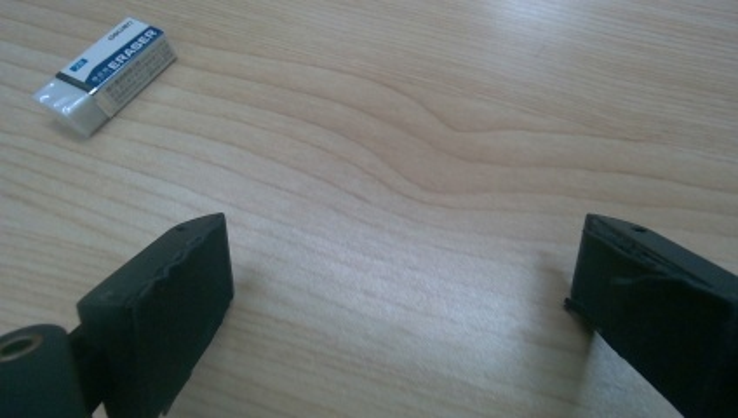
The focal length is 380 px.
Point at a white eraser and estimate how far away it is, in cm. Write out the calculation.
Location: (96, 84)
Edge pixels: (58, 117), (160, 30)
Size in the image = √((160 − 58)² + (117 − 30)²) = 134 px
Actual size ≈ 4.3 cm
Distance from the camera = focal length × actual size / size in the image = 380 × 4.3 / 134 = 12.2 cm
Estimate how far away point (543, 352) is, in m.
0.092
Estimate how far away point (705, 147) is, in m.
0.120
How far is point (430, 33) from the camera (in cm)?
14.5
